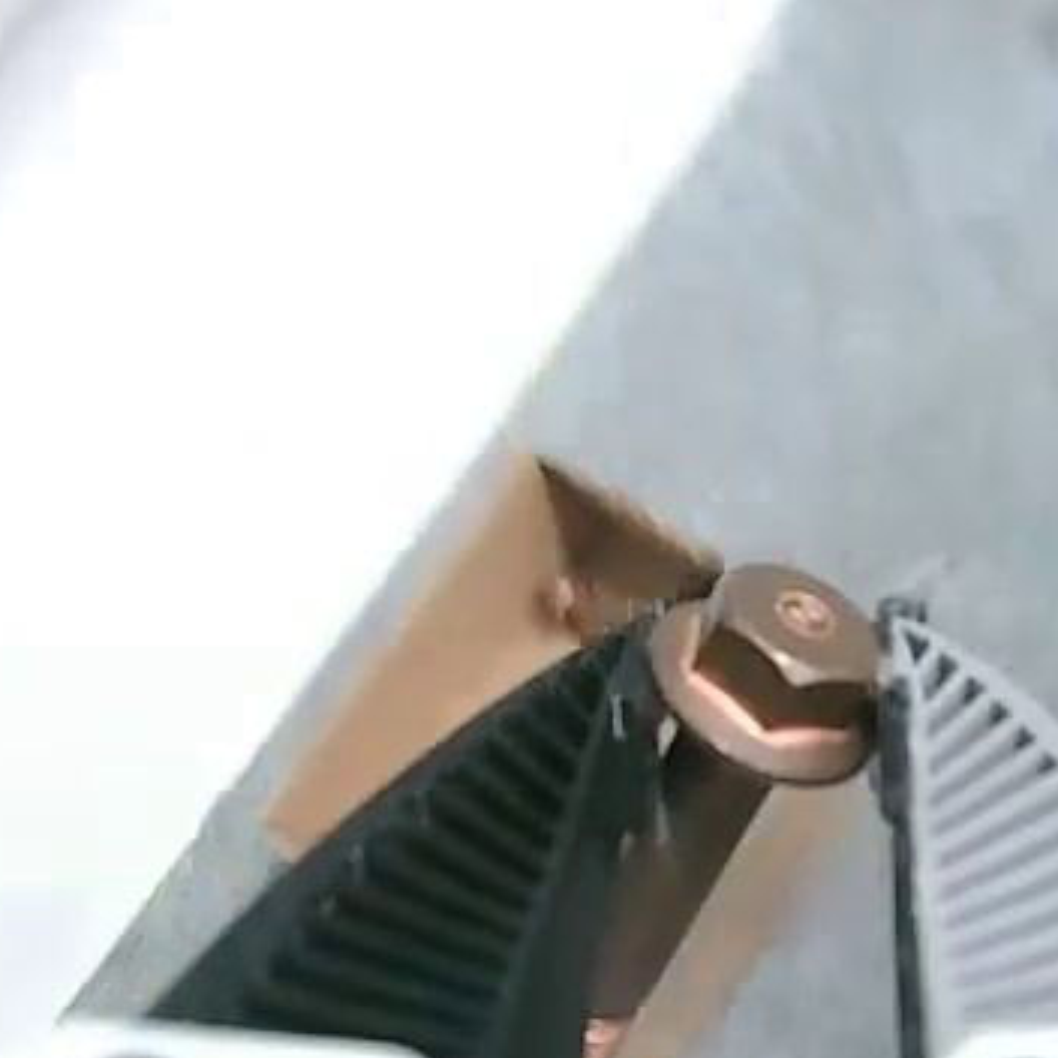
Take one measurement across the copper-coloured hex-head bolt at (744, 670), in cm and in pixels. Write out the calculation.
Physical span: about 2.0 cm
Endpoints: (652, 663), (877, 682)
Span in pixels = sqrt((877 - 652)^2 + (682 - 663)^2) = 226 px
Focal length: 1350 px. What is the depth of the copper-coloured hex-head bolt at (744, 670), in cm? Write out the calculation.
Distance from the camera = focal length * physical span / span in pixels = 1350 * 2.0 / 226 = 11.9 cm
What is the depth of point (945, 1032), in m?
0.078
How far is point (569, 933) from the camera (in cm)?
9.8
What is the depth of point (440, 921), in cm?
9.1
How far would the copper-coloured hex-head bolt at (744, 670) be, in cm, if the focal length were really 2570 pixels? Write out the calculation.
Distance from the camera = focal length * physical span / span in pixels = 2570 * 2.0 / 226 = 22.7 cm
